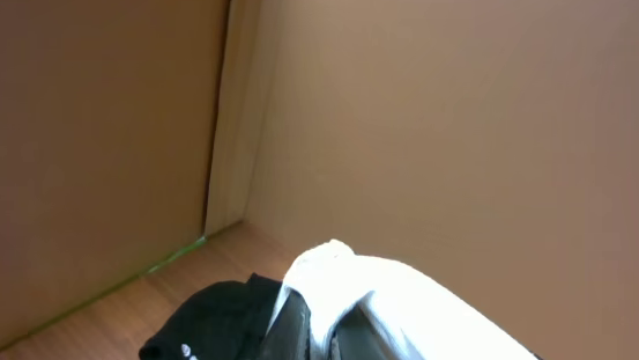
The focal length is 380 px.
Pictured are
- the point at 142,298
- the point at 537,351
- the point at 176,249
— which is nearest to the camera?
the point at 537,351

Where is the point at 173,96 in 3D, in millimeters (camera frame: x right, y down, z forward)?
(-240, -138, 618)

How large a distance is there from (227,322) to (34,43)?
0.516 m

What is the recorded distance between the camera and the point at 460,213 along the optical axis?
570mm

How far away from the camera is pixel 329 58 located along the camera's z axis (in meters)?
0.613

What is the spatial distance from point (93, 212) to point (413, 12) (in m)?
0.572

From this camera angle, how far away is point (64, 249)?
1.934ft

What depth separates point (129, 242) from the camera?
69.4 centimetres

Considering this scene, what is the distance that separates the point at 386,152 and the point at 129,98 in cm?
40.2

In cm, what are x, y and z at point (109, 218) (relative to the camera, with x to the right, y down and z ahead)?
(-35.3, 6.4, 63.1)

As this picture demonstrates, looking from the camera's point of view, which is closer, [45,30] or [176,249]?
[45,30]

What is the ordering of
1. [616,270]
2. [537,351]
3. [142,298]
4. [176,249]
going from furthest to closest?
[176,249]
[142,298]
[537,351]
[616,270]

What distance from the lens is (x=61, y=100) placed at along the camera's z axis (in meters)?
0.480

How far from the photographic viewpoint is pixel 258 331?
0.691 meters

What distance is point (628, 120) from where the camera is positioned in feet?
1.337

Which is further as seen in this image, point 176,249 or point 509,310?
point 176,249

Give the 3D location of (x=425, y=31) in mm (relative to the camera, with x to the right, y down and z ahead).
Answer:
(145, -202, 505)

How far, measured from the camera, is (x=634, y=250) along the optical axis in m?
0.447

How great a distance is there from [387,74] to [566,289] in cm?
39.6

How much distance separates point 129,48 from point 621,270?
71.0 cm

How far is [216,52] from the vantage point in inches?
25.40

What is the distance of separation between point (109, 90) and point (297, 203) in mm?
400

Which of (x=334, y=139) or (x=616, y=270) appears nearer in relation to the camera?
(x=616, y=270)
